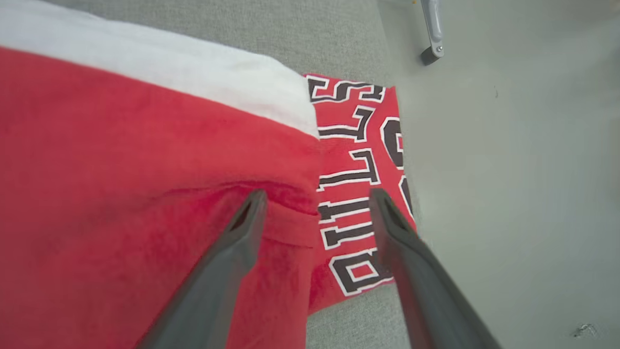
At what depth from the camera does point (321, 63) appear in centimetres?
21.3

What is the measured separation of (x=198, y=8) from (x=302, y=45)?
81 millimetres

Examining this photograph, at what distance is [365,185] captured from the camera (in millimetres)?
188

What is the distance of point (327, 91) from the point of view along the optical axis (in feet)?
0.664

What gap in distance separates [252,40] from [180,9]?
52mm

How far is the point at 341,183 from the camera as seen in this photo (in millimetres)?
182

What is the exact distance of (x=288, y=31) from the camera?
0.209 meters

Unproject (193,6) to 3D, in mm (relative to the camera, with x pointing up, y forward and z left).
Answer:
(119, 178, 82)

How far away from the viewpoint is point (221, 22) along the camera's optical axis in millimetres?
185

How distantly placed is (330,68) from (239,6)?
8.4 cm

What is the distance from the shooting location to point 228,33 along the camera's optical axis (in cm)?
18.6

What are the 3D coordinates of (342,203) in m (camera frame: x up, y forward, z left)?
(-0.020, 0.177, -0.022)

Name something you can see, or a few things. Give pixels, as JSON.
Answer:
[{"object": "floor", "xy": [523, 171]}]

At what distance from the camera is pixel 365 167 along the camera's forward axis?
0.189 metres

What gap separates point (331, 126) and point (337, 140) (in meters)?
0.012
